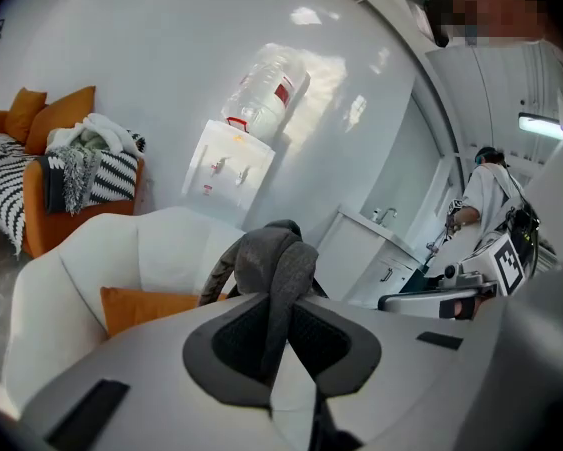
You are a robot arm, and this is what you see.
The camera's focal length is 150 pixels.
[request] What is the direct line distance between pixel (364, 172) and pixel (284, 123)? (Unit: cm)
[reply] Estimated: 76.4 cm.
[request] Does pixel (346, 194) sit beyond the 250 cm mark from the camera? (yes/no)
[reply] no
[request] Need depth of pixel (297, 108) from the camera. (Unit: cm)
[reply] I'd say 79.3 cm.
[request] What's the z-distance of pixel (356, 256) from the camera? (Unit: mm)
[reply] Maybe 941 mm.
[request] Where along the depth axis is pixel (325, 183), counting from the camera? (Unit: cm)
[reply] Looks like 106.1 cm.
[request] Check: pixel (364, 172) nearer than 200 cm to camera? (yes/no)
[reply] yes
